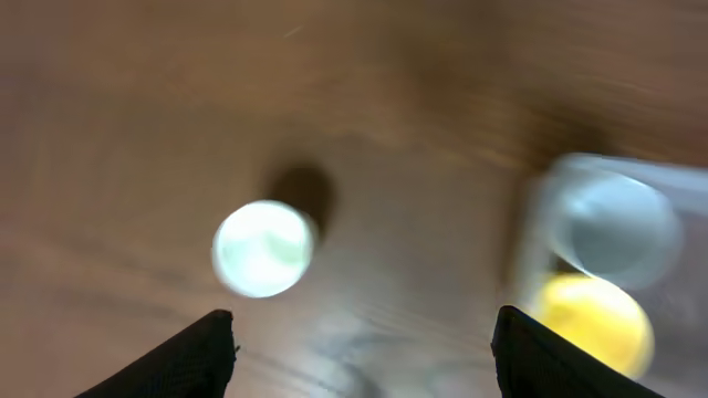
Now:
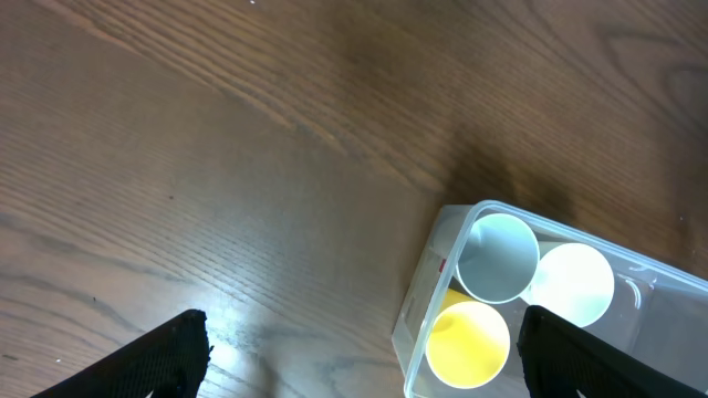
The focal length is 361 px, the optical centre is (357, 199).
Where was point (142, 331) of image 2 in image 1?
[244, 347]
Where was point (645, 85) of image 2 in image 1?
out of view
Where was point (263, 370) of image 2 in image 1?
[360, 381]
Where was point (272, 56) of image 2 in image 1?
[320, 71]
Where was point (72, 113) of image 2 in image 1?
[167, 160]
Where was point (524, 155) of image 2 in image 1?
[613, 107]
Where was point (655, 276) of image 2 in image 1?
out of view
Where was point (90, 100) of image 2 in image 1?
[178, 146]
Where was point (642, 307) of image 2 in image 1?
out of view
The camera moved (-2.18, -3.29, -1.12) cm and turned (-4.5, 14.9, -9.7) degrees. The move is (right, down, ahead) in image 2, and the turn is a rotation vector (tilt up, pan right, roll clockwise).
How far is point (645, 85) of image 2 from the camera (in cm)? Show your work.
In image 1: out of view, so can't triangulate
Depth by eye ≈ 41.6 cm
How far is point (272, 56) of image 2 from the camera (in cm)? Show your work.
In image 1: (320, 71)
Lens distortion: small
With the camera's turn undone = (320, 71) rotated by (4.5, -14.9, 9.7) degrees = (245, 17)
Shift in y = 17 − 56 = -39 px
Pixels from centre = 17 − 199 = -182 px
Depth = (focal length × move down − pixels from centre × move ahead) ÷ shift = (361 × (-3.29) − (-182) × (-1.12)) ÷ (-39) = (-1187.69 − 203.84) ÷ (-39) = -1391.53 ÷ (-39) = 35.7 cm
